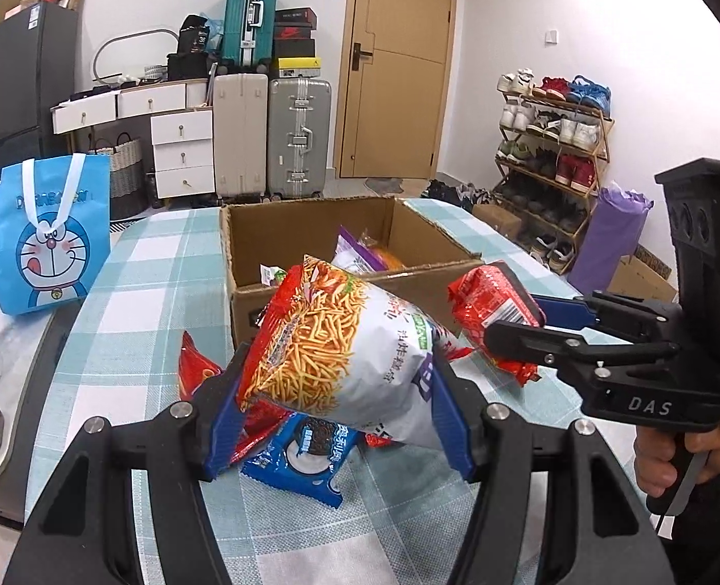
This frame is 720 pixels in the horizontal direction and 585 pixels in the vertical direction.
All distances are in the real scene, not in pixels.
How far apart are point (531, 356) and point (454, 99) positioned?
2.792 m

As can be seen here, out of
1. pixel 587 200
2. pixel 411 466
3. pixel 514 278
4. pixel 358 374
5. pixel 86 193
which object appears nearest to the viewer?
pixel 358 374

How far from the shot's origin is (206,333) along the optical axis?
28.7cm

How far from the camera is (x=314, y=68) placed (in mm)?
1487

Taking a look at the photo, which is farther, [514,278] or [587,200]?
[587,200]

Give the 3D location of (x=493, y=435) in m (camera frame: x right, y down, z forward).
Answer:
(0.036, 0.039, 0.073)

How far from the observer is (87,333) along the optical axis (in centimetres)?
24.3

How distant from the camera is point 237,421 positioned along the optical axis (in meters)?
0.088

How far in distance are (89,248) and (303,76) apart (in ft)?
5.338

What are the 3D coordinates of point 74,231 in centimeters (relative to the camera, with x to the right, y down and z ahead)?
(-46.5, -8.7, 34.8)

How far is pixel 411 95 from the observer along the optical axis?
7.075 feet

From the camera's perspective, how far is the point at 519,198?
161.3 cm

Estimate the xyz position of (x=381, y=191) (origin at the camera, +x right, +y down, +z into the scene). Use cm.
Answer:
(16.1, -73.7, 221.8)

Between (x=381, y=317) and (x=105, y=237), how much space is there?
54.0cm

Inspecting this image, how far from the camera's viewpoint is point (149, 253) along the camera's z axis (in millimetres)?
388

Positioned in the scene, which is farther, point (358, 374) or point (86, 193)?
point (86, 193)

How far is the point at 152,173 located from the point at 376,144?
168.0 cm

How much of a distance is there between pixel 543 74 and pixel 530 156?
0.615 m

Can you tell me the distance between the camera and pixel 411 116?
227.3 cm

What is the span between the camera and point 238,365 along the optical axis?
97mm

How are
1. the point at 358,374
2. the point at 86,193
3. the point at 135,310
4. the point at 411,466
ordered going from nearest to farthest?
the point at 358,374 < the point at 411,466 < the point at 135,310 < the point at 86,193

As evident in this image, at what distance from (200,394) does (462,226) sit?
1.956 feet
